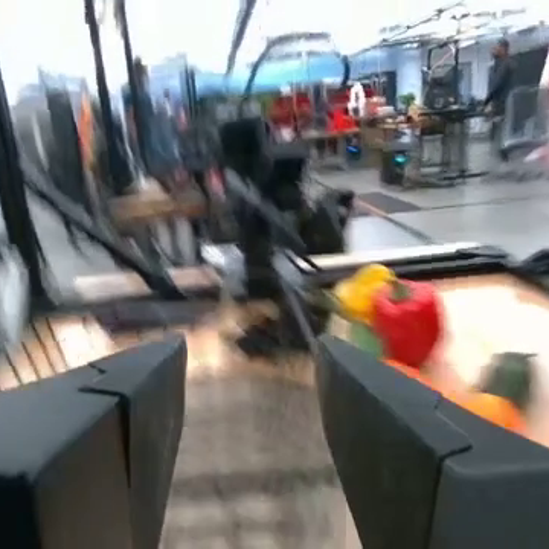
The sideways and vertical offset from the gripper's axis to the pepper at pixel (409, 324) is 186 mm to the right and 163 mm down.
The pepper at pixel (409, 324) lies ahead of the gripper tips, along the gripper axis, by 346 mm.
